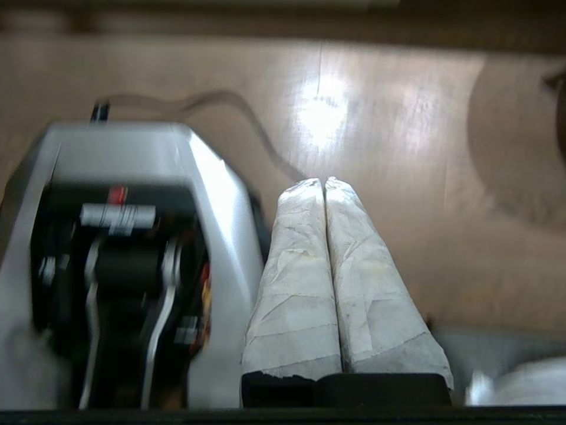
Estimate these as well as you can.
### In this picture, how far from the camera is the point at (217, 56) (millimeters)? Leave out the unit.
866

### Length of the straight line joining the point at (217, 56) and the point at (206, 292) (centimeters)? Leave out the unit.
52.8

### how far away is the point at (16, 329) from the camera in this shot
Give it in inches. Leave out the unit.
26.8

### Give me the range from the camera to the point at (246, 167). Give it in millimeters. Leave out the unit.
880

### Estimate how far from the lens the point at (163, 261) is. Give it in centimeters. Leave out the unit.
70.3

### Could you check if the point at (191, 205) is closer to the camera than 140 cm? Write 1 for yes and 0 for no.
1

